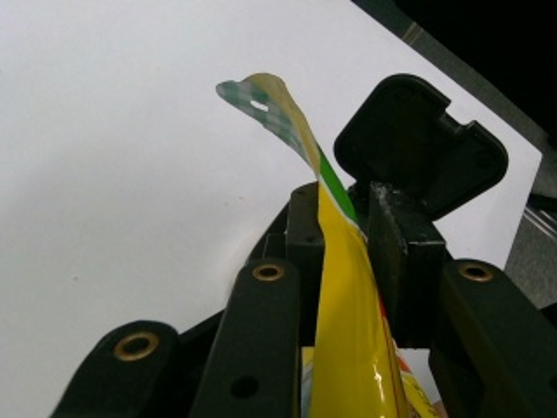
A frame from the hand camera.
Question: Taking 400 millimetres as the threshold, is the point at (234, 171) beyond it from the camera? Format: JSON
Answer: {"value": false}

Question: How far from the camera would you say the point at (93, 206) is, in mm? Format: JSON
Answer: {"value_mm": 265}

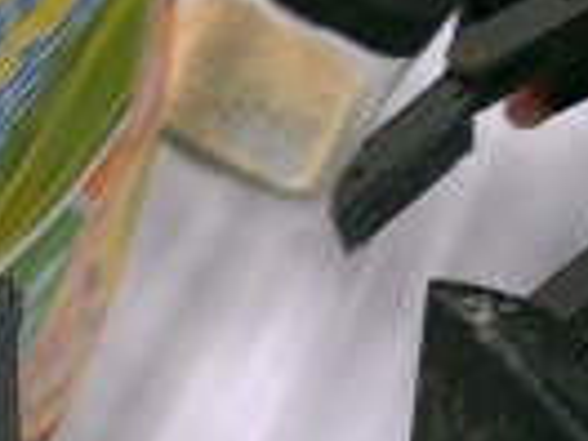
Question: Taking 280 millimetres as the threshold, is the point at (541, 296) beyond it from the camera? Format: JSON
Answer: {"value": false}

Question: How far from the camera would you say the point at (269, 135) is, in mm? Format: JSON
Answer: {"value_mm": 317}

